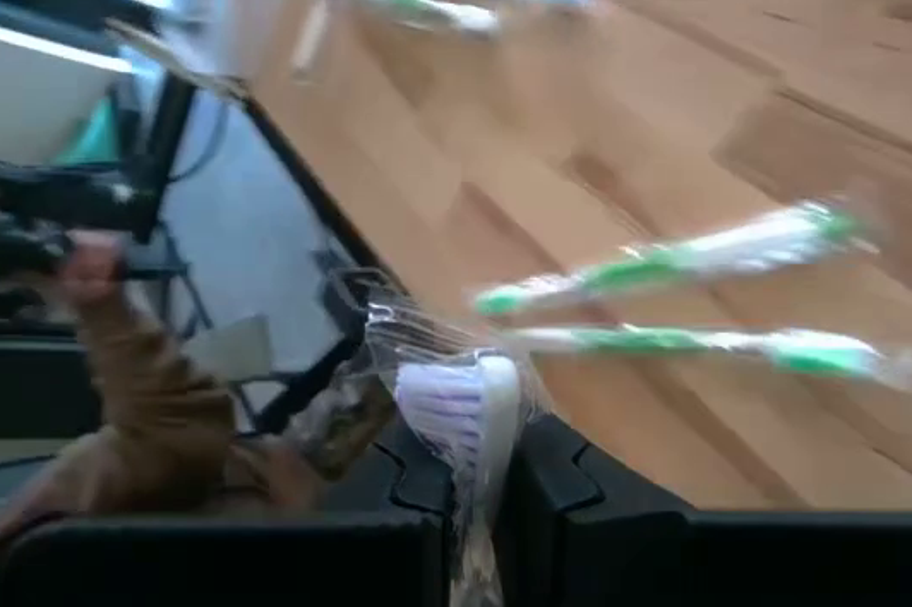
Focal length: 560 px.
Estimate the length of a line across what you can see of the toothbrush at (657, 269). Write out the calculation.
Physical size ≈ 19.0 cm
Edges: (483, 314), (853, 220)
Apparent size = √((853 - 483)² + (314 - 220)²) = 382 px
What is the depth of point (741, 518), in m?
0.035
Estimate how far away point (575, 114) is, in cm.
30.9
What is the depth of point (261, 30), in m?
0.533
